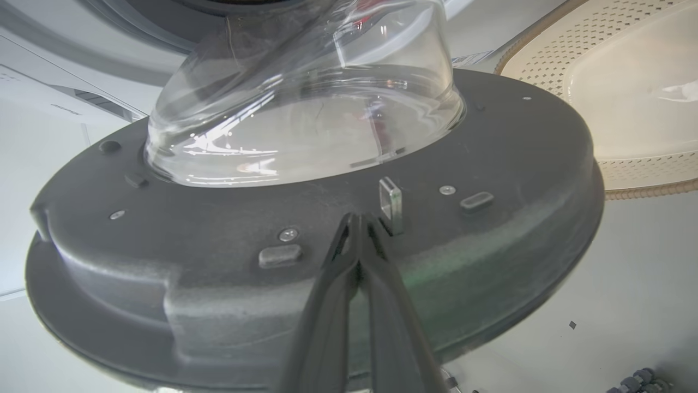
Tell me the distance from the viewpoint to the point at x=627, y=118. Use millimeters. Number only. 359
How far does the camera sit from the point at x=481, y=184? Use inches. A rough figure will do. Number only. 6
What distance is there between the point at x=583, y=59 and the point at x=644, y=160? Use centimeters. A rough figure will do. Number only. 17
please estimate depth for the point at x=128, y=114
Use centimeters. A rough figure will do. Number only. 40
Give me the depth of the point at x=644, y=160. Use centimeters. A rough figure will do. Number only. 36
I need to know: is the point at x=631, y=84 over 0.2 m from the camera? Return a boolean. True
